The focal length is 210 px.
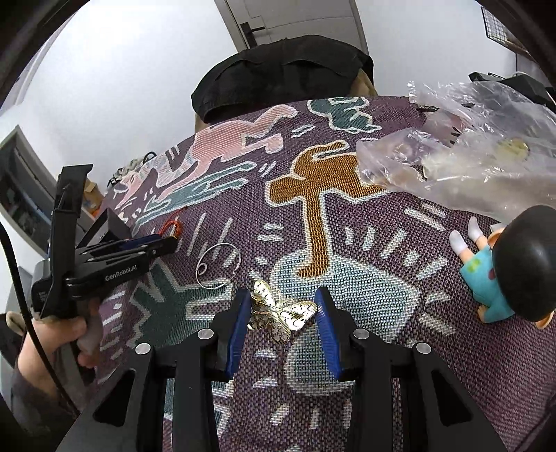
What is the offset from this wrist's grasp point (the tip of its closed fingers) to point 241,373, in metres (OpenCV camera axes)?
(-0.030, 0.060, 0.002)

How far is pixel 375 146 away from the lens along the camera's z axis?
0.188m

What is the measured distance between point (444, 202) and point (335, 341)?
123 mm

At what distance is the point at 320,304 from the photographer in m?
0.103

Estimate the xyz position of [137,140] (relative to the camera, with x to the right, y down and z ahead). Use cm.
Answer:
(-129.0, -87.8, 144.3)

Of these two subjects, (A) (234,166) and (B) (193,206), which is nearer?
(B) (193,206)

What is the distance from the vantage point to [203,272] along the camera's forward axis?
0.197m

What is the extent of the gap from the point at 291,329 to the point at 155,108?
188.5 centimetres

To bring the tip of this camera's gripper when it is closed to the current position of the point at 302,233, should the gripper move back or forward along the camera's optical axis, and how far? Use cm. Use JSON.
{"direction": "forward", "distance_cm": 6.1}

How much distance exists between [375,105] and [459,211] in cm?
23.7

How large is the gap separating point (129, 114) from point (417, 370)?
82.24 inches

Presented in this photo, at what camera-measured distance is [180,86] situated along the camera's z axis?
1.166 meters

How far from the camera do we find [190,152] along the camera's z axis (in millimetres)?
371

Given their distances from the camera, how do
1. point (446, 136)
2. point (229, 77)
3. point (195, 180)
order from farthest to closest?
point (229, 77), point (195, 180), point (446, 136)

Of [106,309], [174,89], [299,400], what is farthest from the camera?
[174,89]

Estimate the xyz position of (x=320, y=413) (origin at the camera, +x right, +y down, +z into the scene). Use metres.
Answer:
(0.024, 0.109, 0.100)

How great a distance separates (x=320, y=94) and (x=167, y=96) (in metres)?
1.474

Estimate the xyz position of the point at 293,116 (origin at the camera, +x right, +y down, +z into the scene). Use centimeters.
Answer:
(1.9, -20.4, 31.5)

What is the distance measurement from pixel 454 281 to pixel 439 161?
0.353 feet

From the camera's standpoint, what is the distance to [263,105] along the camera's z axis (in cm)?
48.7

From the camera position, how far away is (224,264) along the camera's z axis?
19.7cm

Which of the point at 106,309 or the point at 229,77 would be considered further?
the point at 229,77

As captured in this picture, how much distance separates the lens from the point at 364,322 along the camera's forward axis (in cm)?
12.8

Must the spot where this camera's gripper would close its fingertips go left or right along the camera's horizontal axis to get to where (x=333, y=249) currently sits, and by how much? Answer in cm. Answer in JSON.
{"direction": "right", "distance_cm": 4.1}

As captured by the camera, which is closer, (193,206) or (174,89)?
(193,206)

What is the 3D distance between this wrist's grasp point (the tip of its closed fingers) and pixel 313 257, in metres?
0.053

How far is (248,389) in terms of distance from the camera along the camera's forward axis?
12.2 centimetres
